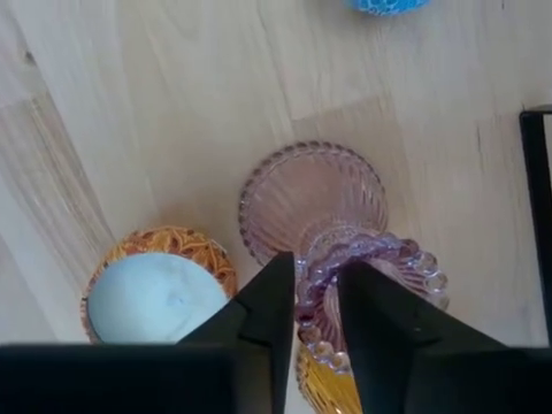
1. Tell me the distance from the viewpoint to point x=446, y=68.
In this image, the depth of point x=446, y=68 is roughly 16.6 cm.
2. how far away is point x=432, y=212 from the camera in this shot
The distance between the camera and point x=432, y=212 comes out to 18.2 cm.
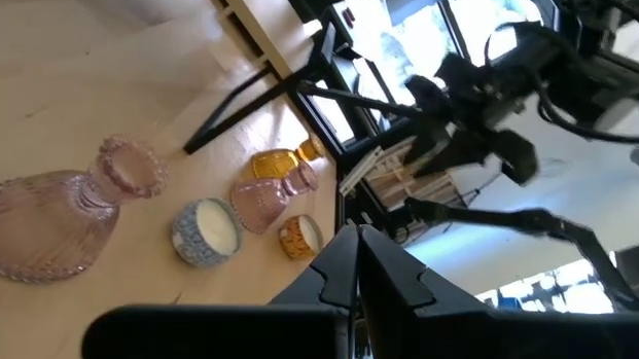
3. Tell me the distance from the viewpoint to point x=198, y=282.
In this image, the depth of point x=198, y=282 is roughly 29.4 cm.
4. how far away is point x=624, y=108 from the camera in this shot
The distance between the camera and point x=624, y=108 comes out to 30.2 cm.
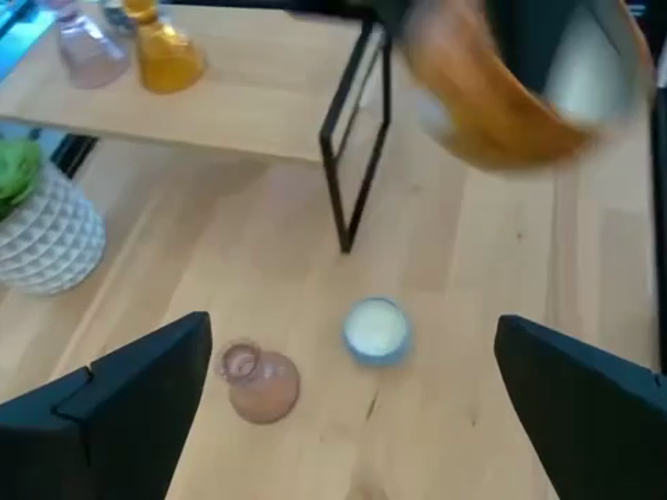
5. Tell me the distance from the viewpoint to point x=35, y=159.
In this image, the depth of point x=35, y=159 is roughly 42.7 cm.
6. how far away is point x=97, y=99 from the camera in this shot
The distance between the camera and point x=97, y=99 comes out to 44.8 cm.
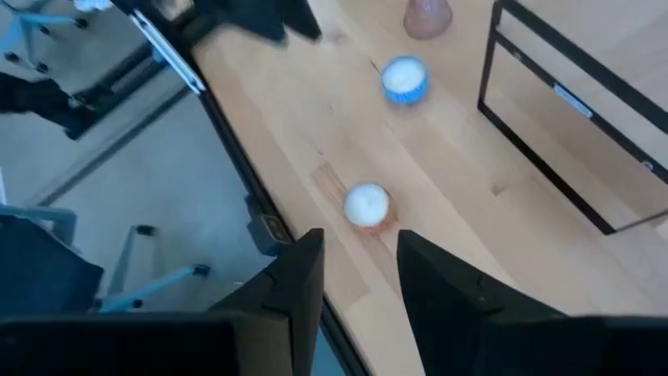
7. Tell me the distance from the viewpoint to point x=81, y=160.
In this image, the depth of point x=81, y=160 is roughly 190.1 cm.
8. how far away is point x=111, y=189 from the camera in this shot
The distance between the camera and point x=111, y=189 comes out to 175.5 cm.
